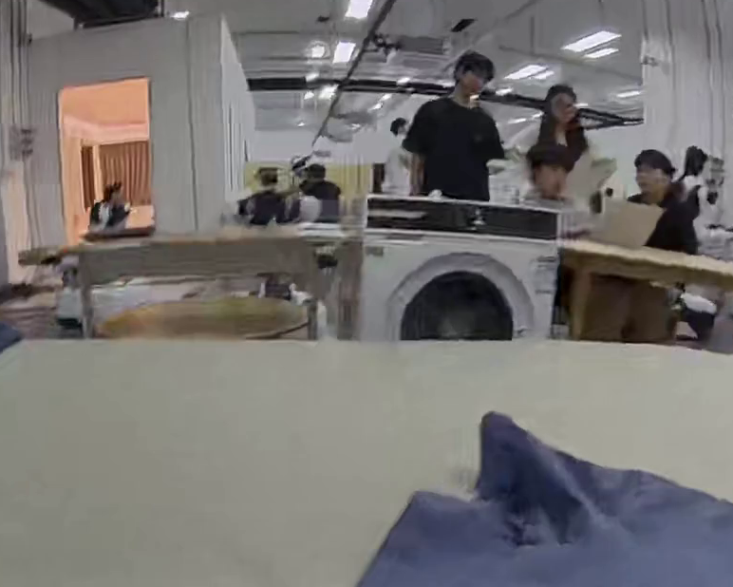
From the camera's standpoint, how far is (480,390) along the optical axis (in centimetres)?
77.4

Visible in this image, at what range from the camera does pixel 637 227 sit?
2113mm

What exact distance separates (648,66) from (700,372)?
6.797 meters

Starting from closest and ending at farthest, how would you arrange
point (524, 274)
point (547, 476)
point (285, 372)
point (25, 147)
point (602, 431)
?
1. point (547, 476)
2. point (602, 431)
3. point (285, 372)
4. point (524, 274)
5. point (25, 147)

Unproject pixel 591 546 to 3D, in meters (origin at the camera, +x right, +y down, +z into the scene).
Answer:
(0.188, 0.186, 0.380)

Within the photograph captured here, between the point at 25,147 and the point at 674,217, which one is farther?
the point at 25,147

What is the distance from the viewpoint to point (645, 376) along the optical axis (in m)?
0.922

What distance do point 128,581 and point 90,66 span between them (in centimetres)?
671.0

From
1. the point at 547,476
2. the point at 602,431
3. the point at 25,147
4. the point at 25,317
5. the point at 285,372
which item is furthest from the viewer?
the point at 25,147

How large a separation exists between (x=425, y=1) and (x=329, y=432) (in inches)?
365.87

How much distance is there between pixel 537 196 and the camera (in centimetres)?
270.8

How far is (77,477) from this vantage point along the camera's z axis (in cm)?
43.6

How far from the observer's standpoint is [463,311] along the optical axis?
1.614 meters

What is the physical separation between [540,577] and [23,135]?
22.368 feet

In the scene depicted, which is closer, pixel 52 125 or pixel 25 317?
pixel 25 317

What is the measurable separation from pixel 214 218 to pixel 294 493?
6.095 meters

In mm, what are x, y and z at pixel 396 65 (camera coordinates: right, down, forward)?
(603, -3696, 8461)

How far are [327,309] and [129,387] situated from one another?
3.858ft

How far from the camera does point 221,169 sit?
6.158 meters

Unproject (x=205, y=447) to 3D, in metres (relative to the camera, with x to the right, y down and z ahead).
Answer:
(-0.165, 0.158, 0.525)

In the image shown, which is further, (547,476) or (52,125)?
(52,125)

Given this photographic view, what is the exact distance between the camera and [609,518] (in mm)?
421

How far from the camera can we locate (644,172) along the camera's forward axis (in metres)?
2.623
